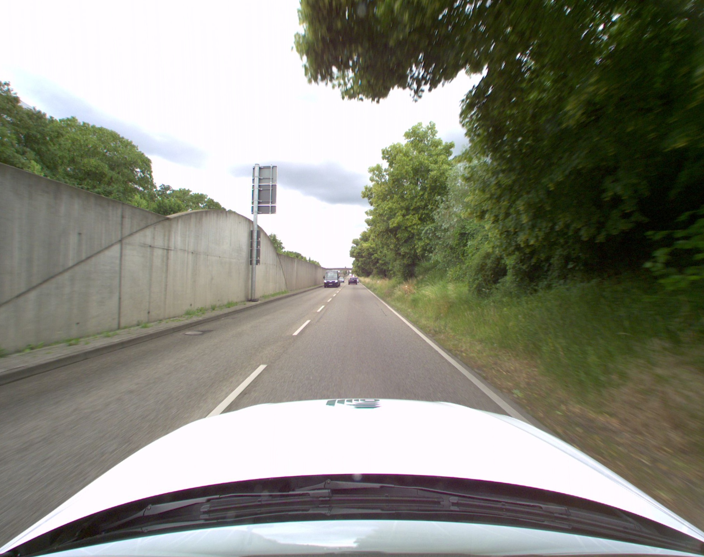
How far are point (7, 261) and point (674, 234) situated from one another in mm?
9910

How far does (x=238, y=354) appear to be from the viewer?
6.58 m

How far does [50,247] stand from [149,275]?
3.26 meters

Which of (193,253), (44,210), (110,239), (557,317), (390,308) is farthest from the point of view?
(390,308)

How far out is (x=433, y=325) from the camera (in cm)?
974

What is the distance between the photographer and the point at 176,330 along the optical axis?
9239 millimetres

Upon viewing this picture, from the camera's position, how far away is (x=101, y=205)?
25.7ft

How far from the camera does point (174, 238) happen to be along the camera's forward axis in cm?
1099

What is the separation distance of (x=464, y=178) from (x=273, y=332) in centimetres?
635

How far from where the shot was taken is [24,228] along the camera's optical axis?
234 inches

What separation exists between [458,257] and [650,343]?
13068 mm

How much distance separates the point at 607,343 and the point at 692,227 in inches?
66.2

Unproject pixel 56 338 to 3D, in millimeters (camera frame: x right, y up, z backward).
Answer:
(-6085, -1215, -6704)

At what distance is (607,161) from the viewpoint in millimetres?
4504

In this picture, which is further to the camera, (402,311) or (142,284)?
(402,311)

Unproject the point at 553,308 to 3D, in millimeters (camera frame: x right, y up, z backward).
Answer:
(3996, -584, -6542)

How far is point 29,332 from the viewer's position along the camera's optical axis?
609cm

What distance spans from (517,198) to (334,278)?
44.0 meters

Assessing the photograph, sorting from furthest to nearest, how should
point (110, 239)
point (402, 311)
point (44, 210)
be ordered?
point (402, 311) > point (110, 239) > point (44, 210)

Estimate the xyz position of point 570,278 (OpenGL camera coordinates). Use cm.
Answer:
(519, 1, -784)

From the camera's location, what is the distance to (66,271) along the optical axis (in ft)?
22.4

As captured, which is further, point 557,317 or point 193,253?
point 193,253

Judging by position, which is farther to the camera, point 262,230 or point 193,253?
point 262,230
